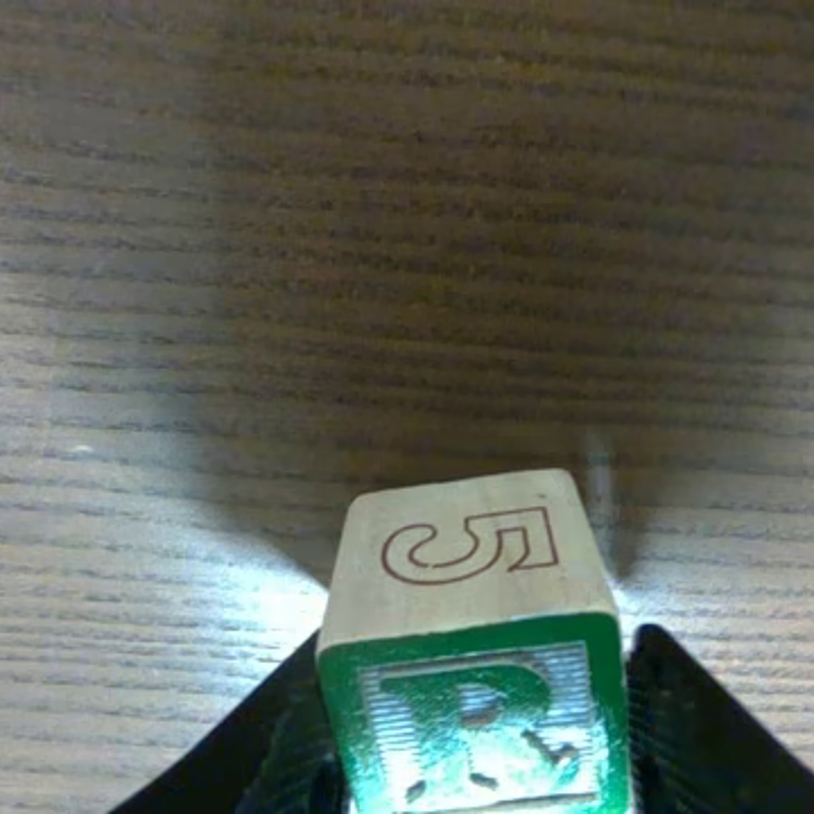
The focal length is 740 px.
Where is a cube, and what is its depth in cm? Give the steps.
Position in the image: (469, 645)
Edges: (317, 664), (619, 638)
Apparent size = sqrt((619 - 317)^2 + (664 - 638)^2) = 303 px
Real size: about 3.0 cm
Depth = focal length * real size / apparent size = 740 * 3.0 / 303 = 7.3 cm
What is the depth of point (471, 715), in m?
0.075
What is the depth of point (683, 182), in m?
0.085
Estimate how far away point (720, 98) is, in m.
0.082
